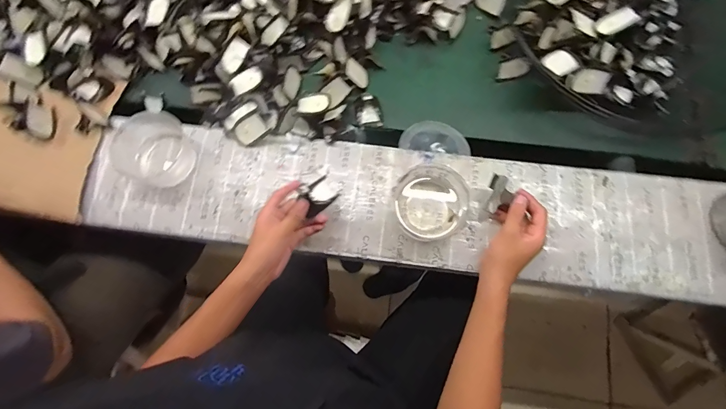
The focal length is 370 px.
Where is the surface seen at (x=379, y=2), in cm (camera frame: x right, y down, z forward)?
(3.1, -37.2, 67.6)

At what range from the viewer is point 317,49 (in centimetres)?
70.7

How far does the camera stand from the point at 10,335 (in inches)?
19.72

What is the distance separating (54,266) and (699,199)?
3.848ft

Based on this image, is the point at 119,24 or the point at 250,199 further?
the point at 119,24

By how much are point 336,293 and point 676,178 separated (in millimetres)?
1091

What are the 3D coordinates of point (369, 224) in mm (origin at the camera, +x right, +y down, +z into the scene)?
(11, 34, 605)

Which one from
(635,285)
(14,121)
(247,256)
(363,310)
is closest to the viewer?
(247,256)

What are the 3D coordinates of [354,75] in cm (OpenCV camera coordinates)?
(-1.5, -23.2, 66.1)

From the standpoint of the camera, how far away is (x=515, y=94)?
2.310 feet

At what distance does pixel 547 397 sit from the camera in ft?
4.516

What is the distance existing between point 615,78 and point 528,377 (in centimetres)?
118.5

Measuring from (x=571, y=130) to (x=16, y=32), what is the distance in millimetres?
1036

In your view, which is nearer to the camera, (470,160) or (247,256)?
(247,256)

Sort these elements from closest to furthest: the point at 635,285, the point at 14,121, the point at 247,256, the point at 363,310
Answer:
1. the point at 247,256
2. the point at 635,285
3. the point at 14,121
4. the point at 363,310

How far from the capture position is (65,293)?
69.0 centimetres

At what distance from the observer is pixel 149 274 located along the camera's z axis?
2.437ft

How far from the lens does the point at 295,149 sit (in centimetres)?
64.3

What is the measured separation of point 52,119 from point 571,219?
3.053ft

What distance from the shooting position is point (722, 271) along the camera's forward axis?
550 millimetres

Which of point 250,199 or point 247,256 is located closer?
point 247,256

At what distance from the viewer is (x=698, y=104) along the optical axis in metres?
0.657

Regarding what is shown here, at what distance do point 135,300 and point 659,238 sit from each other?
95.3 centimetres
